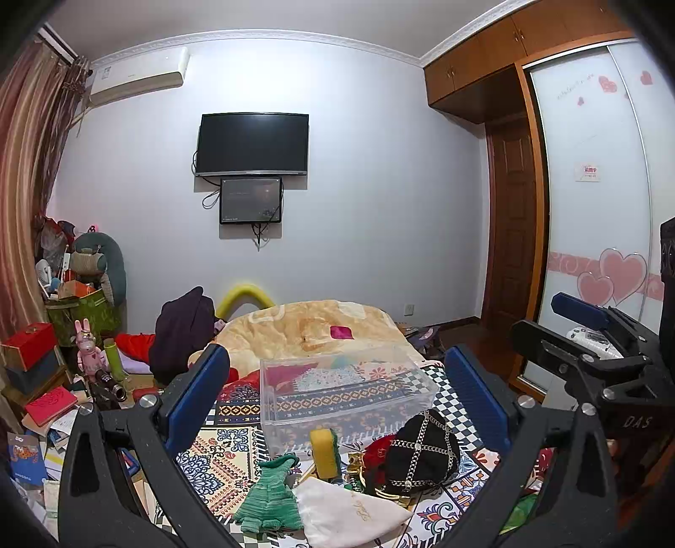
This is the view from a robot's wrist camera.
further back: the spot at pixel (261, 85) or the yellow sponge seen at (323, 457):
spot at pixel (261, 85)
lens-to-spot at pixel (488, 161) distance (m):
2.1
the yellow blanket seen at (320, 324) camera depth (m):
1.0
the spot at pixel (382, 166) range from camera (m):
1.8
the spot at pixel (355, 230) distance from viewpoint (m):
1.8
